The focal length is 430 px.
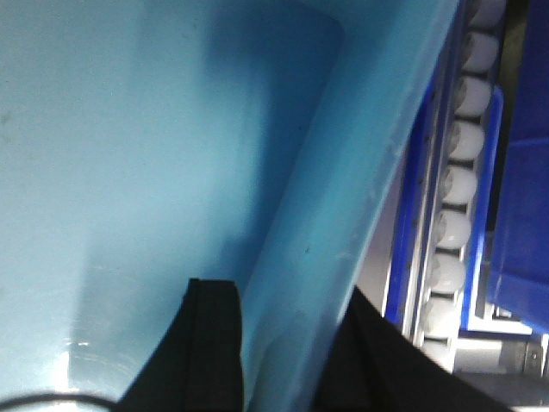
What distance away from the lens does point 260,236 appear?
8.70 inches

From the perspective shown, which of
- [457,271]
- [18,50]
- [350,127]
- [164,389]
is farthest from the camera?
[457,271]

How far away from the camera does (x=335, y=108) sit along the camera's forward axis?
18.4 cm

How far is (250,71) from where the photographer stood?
206 millimetres

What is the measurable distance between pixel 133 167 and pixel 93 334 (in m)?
0.088

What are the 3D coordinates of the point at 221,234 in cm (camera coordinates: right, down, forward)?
(-2.7, 1.5, 21.8)

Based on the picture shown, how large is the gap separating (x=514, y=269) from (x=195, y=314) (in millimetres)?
282

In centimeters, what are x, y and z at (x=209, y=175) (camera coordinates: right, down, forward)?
(-3.2, -1.5, 21.1)

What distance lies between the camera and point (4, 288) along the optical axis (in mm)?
205

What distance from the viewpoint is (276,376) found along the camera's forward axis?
96 mm

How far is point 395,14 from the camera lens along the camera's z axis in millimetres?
142

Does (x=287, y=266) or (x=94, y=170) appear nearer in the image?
(x=287, y=266)

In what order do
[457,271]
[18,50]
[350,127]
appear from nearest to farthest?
[350,127] < [18,50] < [457,271]

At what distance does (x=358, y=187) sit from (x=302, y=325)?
3.7 cm

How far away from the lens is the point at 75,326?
0.216 metres

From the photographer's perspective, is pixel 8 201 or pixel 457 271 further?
pixel 457 271

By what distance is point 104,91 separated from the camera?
0.198m

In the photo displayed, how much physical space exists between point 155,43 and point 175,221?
8.6 centimetres

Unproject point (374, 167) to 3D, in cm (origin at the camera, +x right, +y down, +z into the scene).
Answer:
(2.4, -0.9, 10.0)

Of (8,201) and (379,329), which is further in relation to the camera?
(8,201)

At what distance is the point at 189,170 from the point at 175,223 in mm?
28

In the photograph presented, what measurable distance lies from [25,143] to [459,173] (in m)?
0.284

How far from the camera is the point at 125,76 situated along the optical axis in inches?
7.80
